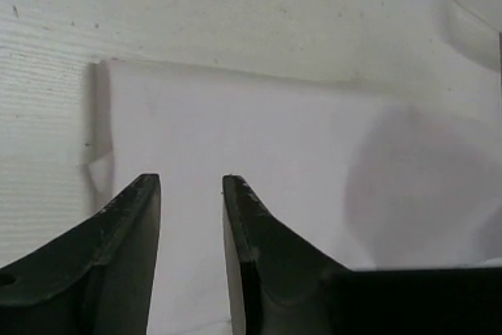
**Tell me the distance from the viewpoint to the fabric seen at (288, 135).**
37.3 centimeters

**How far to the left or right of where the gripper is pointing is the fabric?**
6.6 centimeters right

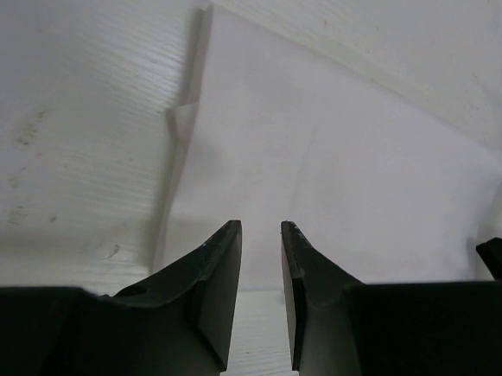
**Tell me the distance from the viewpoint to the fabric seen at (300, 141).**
22.0 centimeters

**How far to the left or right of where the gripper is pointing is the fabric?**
2.4 centimeters right

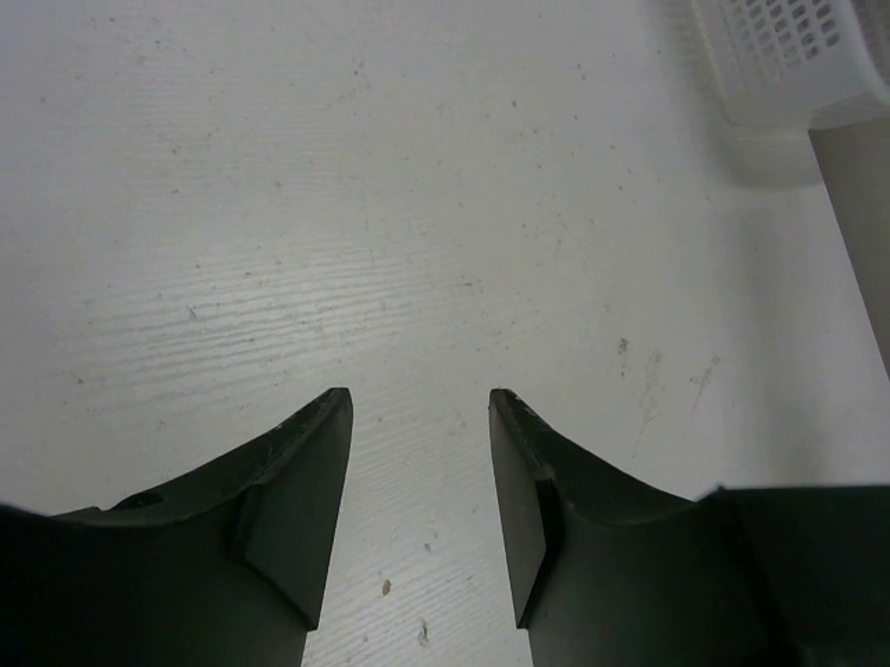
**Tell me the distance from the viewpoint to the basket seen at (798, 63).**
39.5 centimeters

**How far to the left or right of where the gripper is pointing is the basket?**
27.3 centimeters right

